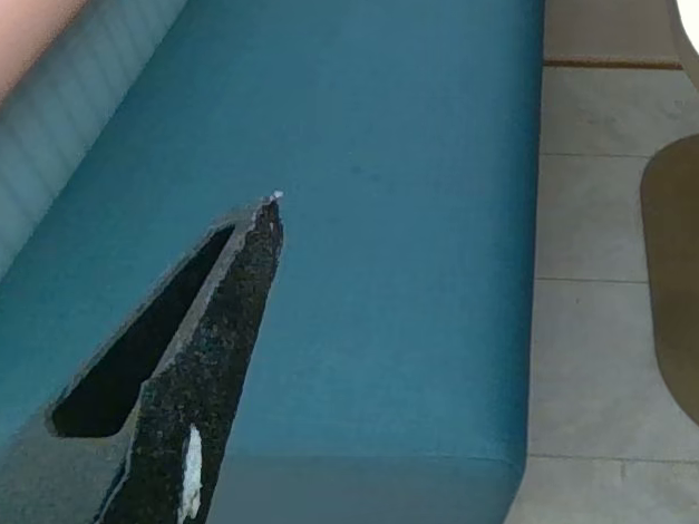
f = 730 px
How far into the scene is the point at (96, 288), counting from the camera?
Approximately 73.0 centimeters
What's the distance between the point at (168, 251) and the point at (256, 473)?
Approximately 24.7 centimeters
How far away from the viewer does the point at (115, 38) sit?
Approximately 94.4 centimeters
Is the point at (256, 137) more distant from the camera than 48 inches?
No
